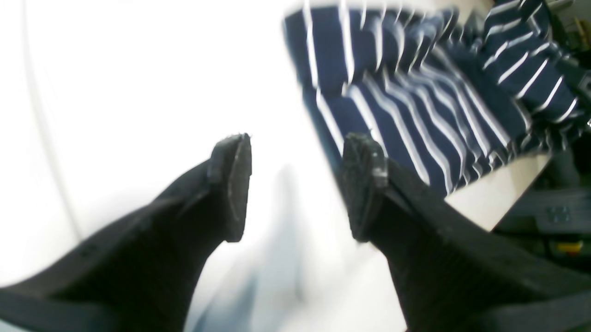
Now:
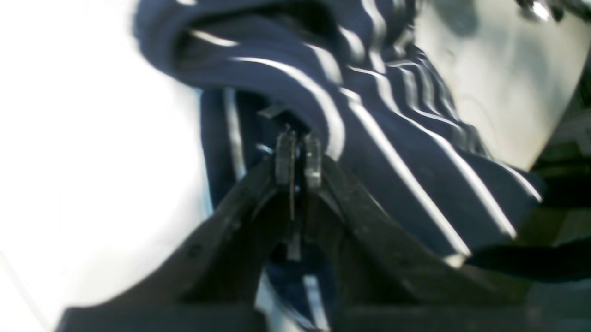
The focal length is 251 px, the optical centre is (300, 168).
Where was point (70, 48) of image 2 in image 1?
out of view
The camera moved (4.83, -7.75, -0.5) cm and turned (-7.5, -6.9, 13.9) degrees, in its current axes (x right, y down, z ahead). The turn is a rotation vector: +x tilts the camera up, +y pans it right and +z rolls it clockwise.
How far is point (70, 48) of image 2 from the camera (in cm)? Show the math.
In image 1: out of view, so can't triangulate
Estimated depth: about 14.6 cm
